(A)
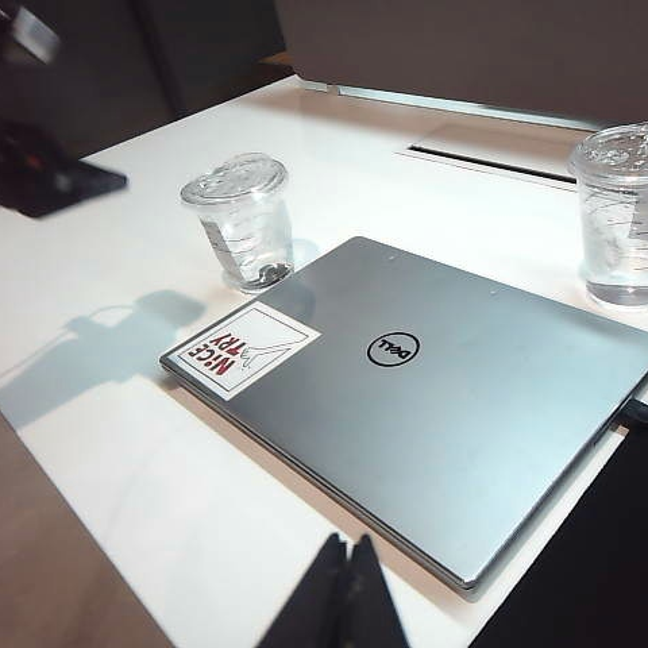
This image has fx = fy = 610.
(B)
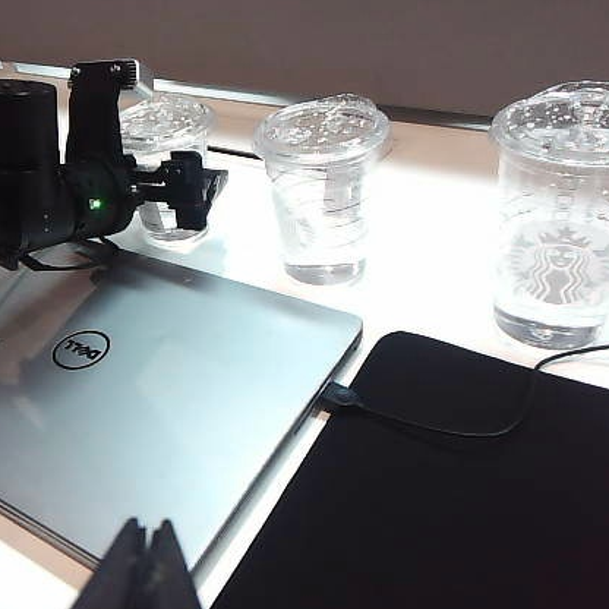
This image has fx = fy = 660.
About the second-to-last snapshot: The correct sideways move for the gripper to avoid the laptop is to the left.
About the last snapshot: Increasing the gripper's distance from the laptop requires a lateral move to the right.
